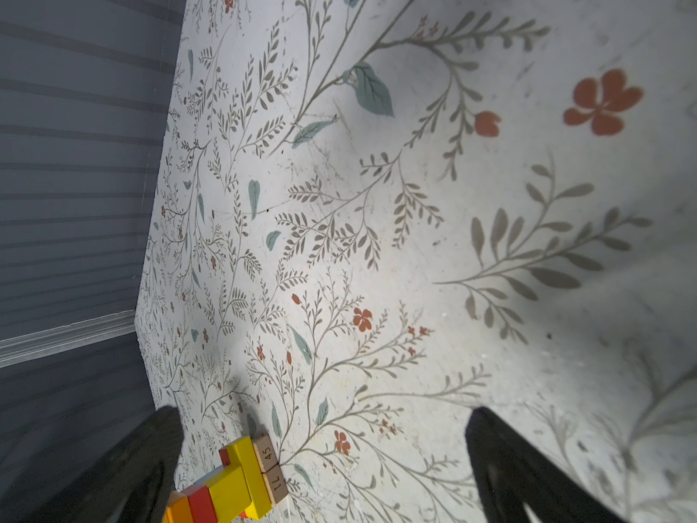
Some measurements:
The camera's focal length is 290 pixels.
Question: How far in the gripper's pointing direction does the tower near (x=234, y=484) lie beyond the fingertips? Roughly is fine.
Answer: Looks like 8 cm.

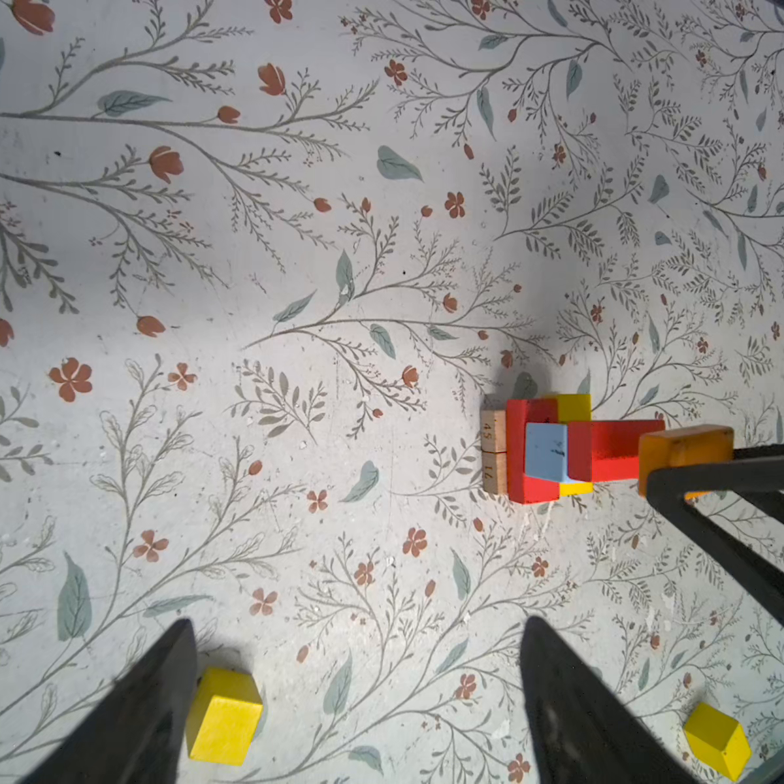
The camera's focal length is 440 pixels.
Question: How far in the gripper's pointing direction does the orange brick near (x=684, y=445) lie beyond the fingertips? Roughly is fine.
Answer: Looks like 11 cm.

